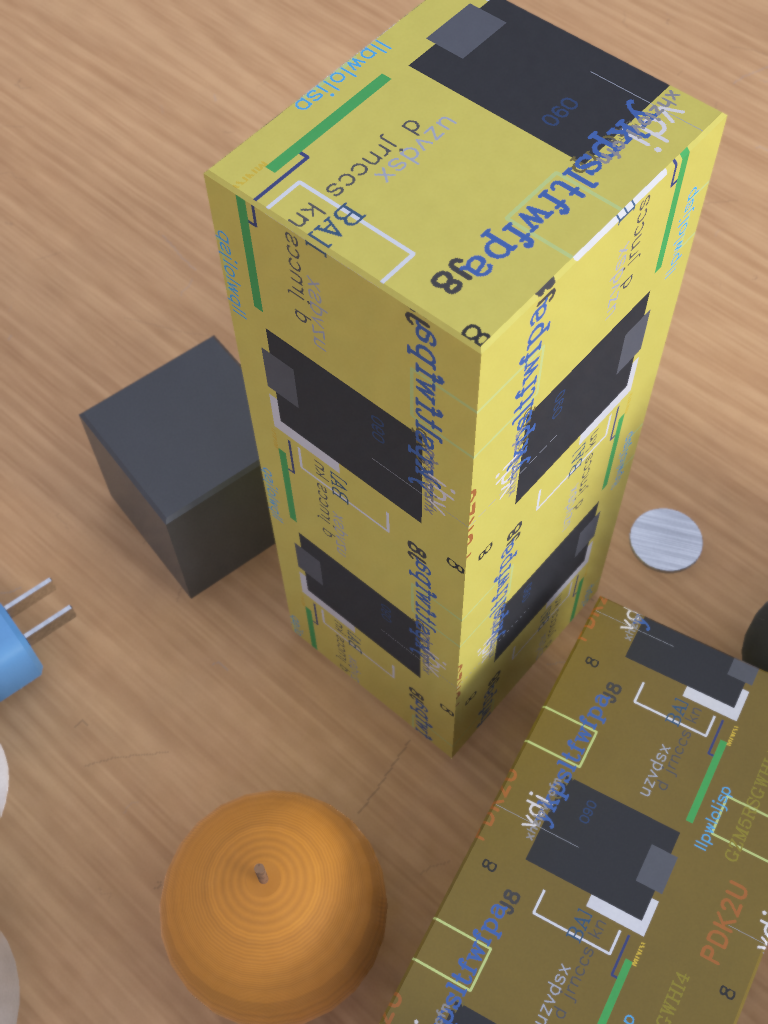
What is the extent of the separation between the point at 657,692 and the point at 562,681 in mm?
25

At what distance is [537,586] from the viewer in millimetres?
344

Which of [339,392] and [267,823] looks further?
[267,823]

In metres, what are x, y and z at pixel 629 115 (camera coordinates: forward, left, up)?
(0.241, -0.048, 0.077)

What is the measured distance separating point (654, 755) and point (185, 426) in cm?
17.4

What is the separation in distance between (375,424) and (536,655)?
0.159m

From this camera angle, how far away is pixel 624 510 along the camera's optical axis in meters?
0.432

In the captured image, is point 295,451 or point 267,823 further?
point 267,823

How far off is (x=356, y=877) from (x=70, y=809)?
10.7cm

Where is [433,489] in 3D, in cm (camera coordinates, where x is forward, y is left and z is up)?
(26.3, -1.0, 0.5)

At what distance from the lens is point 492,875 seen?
305 millimetres

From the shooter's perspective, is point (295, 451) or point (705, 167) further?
point (295, 451)

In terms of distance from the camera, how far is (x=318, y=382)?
0.265 m

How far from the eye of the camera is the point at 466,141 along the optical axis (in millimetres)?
238

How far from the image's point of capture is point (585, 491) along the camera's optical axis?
1.065 feet

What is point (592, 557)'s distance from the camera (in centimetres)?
37.9

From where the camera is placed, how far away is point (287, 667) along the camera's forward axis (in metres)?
0.404
